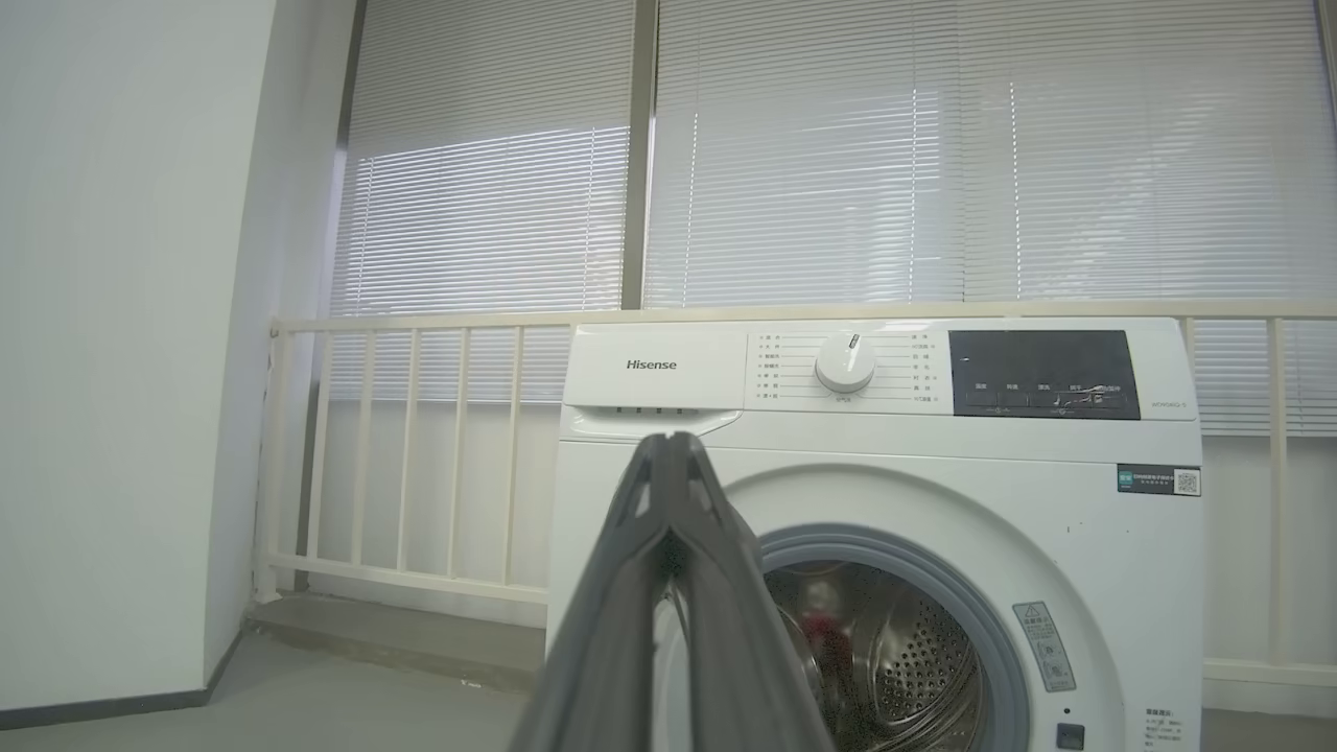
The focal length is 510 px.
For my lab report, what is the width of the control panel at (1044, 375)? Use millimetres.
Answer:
Roughly 81 mm.
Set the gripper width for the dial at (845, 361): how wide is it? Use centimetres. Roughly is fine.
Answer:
Roughly 5 cm.
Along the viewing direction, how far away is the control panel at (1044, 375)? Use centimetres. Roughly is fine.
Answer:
Roughly 45 cm.
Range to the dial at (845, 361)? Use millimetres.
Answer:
Roughly 483 mm.
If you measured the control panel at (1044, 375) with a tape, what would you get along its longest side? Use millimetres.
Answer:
Roughly 151 mm.
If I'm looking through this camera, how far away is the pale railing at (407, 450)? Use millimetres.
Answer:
Roughly 1540 mm.
